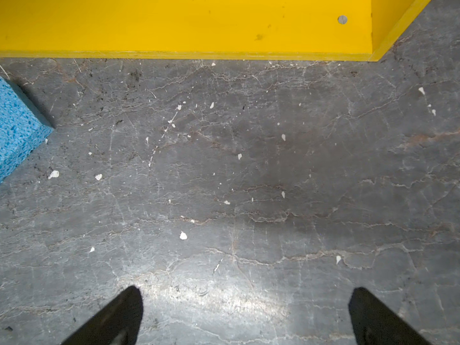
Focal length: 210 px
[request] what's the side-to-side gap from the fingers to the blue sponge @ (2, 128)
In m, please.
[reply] Maybe 0.265 m to the left.
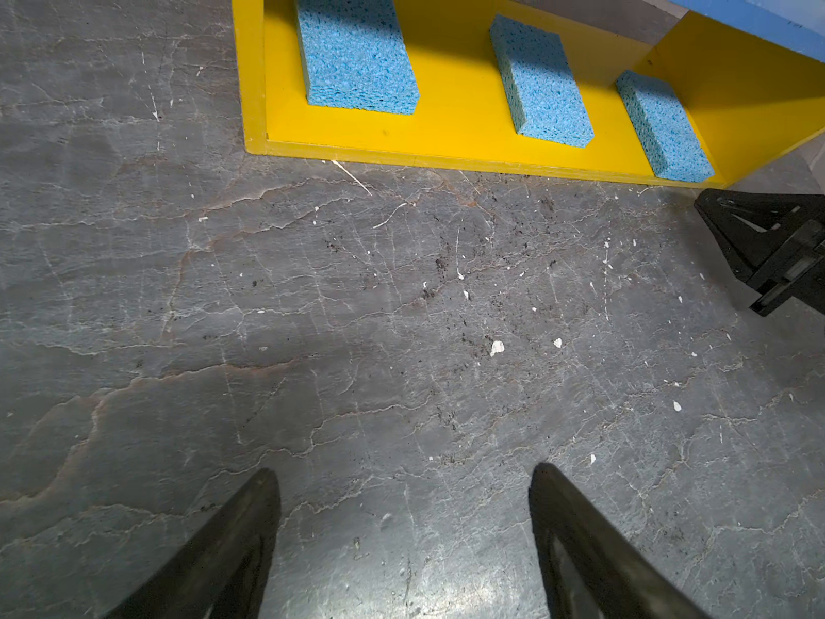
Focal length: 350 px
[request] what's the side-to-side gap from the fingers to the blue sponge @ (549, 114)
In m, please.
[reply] Maybe 0.121 m to the right.
